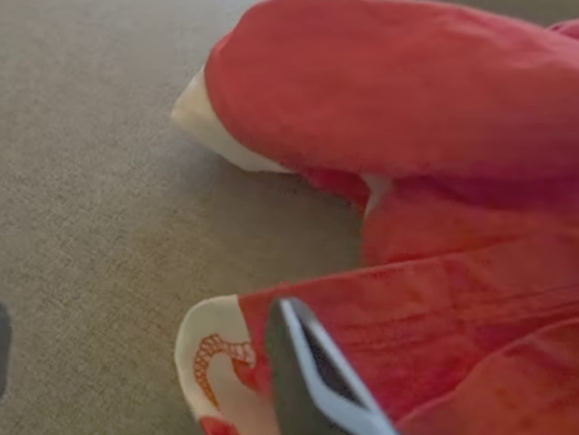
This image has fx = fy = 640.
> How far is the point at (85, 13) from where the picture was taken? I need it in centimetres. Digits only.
31.4
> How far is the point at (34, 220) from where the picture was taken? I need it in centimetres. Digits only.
20.3
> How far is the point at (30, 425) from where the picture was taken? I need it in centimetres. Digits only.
15.5
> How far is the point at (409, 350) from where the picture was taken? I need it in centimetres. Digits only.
16.4
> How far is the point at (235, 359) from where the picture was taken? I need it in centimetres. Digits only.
15.8
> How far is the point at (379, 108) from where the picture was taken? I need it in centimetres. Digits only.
18.6
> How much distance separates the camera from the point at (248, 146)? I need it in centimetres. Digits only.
20.8
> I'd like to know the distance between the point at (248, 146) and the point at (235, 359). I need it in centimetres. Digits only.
7.6
